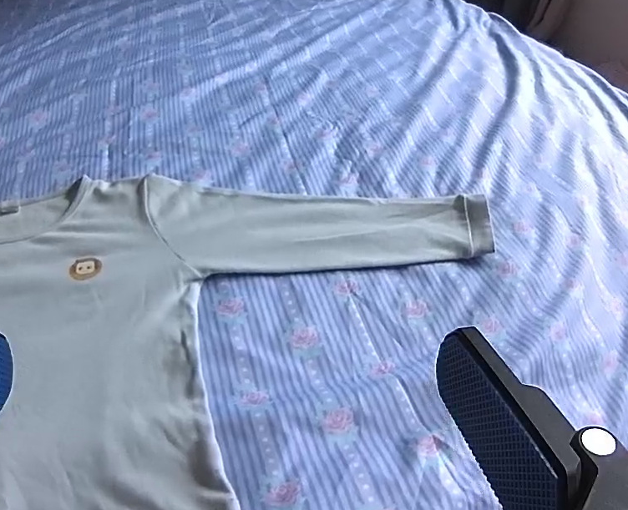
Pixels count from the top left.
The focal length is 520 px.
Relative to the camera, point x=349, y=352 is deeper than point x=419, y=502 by 11.7 cm.
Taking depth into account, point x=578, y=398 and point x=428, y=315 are 15.7 cm apart.
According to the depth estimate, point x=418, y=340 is 43.3 cm from the camera.
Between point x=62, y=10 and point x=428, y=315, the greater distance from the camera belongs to point x=62, y=10.
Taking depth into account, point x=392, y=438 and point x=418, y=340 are 10.4 cm apart.
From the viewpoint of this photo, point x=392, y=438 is 35.1 cm away.
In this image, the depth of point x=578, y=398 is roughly 38.8 cm.
